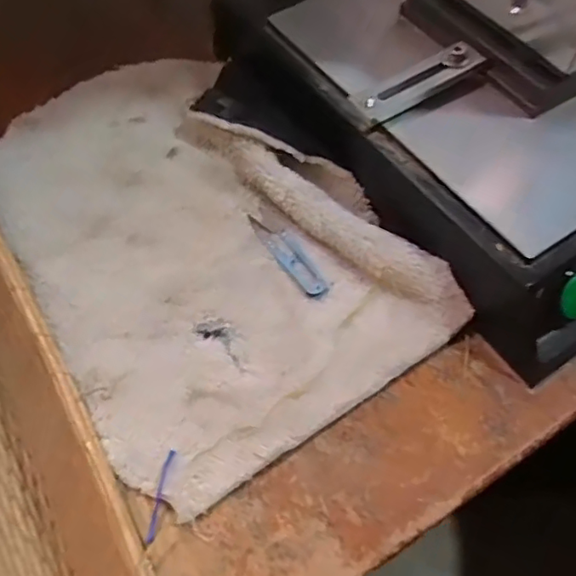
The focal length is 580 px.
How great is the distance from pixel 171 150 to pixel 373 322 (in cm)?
26.2

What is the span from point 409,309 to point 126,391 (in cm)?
22.2

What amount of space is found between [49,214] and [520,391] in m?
0.422

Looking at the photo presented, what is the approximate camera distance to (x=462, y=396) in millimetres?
427

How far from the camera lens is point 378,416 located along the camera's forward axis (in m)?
0.424

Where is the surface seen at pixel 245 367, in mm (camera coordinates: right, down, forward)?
(-32, 59, 438)

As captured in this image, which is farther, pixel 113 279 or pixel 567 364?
pixel 113 279

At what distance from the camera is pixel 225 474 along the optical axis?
39.6cm

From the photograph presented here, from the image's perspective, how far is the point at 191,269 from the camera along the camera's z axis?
1.595 feet

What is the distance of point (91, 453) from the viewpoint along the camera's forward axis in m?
0.406

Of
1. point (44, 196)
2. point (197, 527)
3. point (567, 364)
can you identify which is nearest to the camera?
point (197, 527)

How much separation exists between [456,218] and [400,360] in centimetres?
11.4

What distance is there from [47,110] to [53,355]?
29.1 cm

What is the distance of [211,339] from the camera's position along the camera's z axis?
0.450 meters

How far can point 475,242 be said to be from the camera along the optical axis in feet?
1.359

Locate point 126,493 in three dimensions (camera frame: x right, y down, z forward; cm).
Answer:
(-10.8, 13.7, 39.6)

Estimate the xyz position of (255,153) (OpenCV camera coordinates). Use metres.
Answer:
(-0.029, -0.122, 0.516)

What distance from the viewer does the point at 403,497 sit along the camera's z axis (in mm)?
394

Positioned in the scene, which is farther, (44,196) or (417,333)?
(44,196)

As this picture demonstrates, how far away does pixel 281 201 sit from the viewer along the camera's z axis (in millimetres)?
501

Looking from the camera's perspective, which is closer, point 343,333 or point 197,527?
point 197,527

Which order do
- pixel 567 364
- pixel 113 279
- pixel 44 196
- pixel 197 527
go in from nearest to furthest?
pixel 197 527, pixel 567 364, pixel 113 279, pixel 44 196

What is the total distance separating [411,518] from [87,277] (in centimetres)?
31.1
